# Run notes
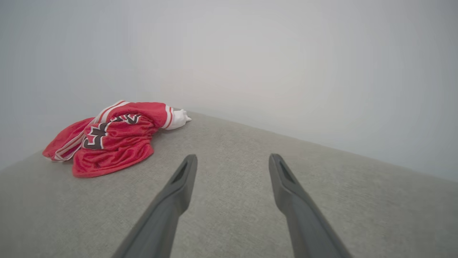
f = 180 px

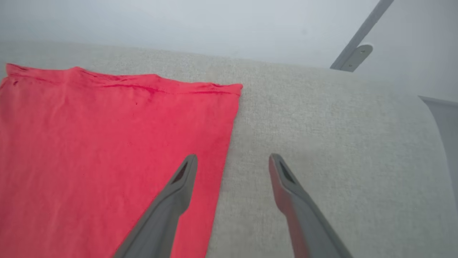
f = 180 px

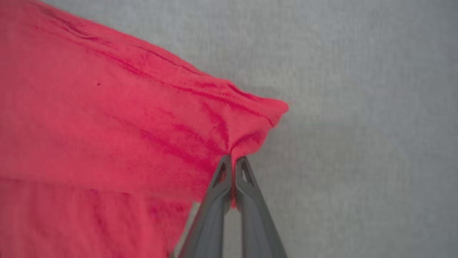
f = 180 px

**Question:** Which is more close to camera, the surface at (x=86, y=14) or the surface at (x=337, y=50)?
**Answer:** the surface at (x=337, y=50)

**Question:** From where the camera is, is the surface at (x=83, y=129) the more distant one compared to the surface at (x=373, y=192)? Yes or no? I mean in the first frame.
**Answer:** yes

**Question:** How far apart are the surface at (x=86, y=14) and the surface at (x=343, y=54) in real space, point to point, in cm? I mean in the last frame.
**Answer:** 23.9 centimeters

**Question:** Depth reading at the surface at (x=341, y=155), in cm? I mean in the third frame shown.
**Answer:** 14.0 centimeters

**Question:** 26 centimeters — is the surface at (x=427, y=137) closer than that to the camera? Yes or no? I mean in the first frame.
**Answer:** no

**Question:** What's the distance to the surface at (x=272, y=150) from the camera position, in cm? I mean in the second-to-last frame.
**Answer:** 20.9 centimeters

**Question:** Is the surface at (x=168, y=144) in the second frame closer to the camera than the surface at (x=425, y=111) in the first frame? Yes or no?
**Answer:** yes

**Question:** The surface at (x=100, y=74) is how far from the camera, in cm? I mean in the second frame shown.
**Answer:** 25.6 centimeters

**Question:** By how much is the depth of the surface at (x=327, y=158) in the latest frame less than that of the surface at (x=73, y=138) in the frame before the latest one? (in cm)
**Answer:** 7.7 centimeters

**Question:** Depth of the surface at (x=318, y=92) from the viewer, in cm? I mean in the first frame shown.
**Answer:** 44.8 centimeters

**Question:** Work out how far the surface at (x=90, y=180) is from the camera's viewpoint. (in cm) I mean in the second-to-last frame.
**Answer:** 19.4 centimeters

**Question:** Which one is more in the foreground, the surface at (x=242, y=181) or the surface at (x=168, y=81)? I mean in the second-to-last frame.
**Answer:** the surface at (x=242, y=181)

